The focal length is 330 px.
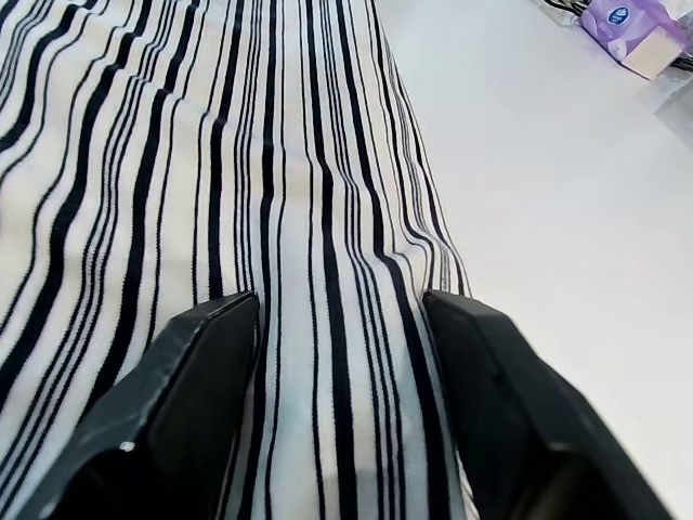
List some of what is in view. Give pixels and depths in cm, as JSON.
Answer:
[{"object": "purple packet", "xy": [627, 23], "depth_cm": 47.1}]

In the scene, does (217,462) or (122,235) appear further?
(122,235)

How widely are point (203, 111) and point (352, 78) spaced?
0.286 feet

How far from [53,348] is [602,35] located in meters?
0.741

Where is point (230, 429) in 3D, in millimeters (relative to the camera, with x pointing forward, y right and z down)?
(74, -26, 34)

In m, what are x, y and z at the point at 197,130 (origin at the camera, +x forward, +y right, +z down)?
(0.122, -0.055, -0.055)

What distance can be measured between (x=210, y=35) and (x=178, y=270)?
133mm

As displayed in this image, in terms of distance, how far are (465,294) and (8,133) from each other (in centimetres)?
15.3

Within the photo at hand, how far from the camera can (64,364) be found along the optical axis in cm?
7.4

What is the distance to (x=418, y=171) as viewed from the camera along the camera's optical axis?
0.157 meters

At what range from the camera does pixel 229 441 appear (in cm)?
7.4

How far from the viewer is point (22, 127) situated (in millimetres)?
95

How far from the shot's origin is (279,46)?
0.566ft

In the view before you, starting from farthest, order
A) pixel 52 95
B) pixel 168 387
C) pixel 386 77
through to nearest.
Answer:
pixel 386 77, pixel 52 95, pixel 168 387

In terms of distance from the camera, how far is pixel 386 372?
8.6 cm

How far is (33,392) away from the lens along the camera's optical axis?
0.226ft

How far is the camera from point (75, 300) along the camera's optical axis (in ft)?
0.265

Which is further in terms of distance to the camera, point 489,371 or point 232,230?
point 232,230
